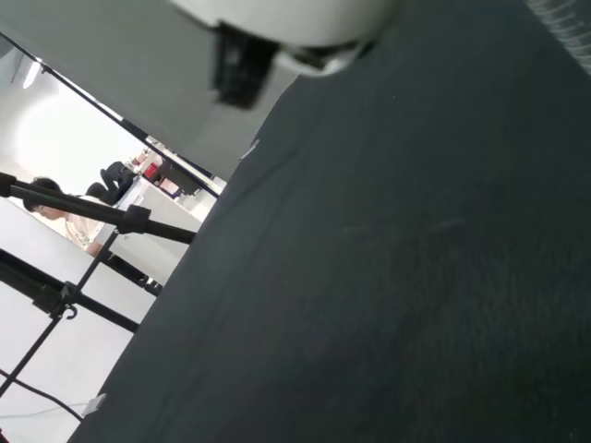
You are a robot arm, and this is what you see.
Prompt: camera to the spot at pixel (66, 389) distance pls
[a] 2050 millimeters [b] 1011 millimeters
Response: [a]

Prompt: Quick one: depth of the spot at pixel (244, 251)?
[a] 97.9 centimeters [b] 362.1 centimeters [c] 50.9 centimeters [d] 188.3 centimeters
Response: [c]

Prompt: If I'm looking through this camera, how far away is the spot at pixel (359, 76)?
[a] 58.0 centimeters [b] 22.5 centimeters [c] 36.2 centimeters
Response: [a]

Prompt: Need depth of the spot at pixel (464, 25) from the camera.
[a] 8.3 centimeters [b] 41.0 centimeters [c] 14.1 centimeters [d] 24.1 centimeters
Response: [b]

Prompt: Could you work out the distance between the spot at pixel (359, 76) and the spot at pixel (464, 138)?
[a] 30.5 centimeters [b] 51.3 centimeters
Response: [a]

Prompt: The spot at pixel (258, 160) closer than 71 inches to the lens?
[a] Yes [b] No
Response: [a]

